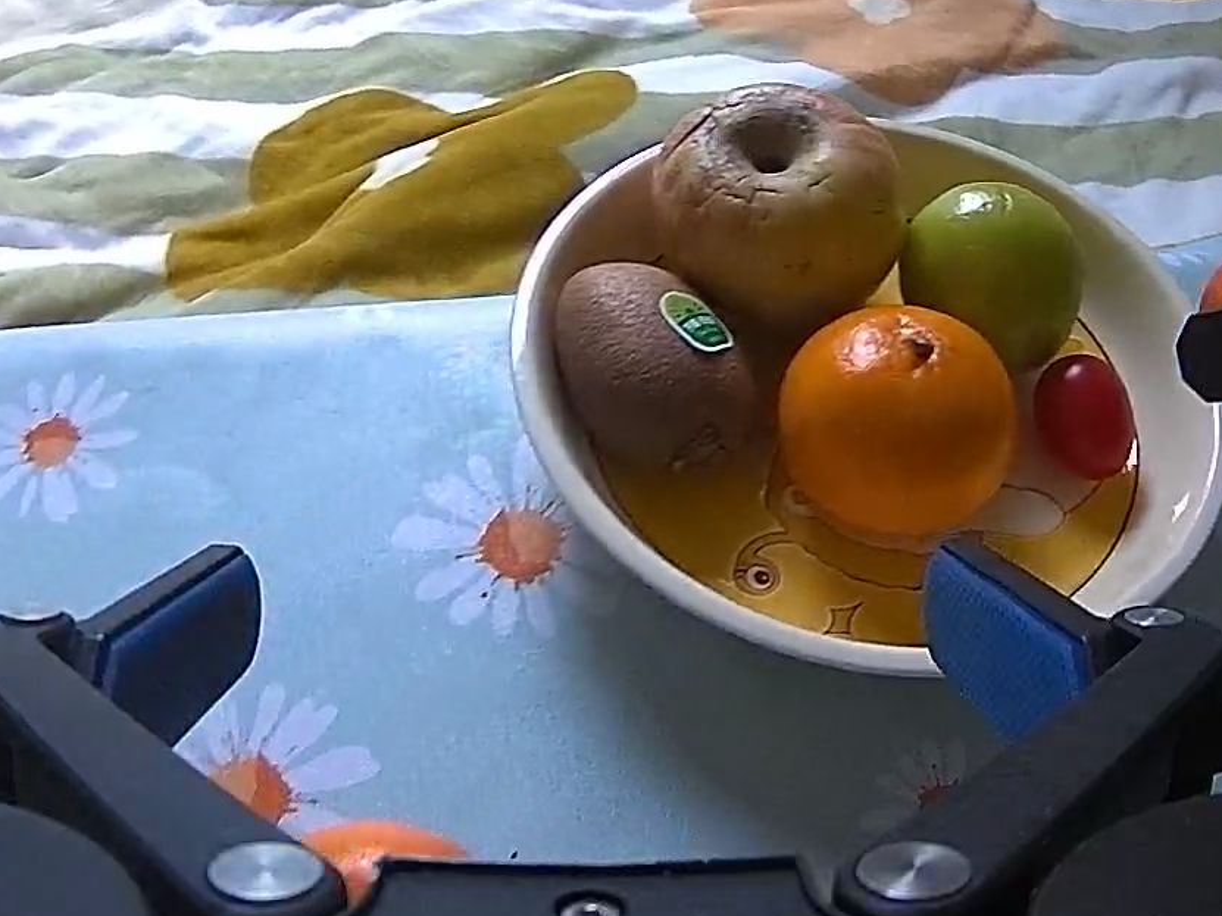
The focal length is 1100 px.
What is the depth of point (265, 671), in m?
0.248
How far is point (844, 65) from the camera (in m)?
0.739
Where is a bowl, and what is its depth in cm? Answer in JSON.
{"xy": [750, 565], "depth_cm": 26.4}
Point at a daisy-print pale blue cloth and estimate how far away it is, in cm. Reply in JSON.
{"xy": [456, 672], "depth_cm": 25.0}
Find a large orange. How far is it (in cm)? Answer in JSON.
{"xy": [897, 406], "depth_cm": 24.4}
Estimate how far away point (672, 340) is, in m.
0.267
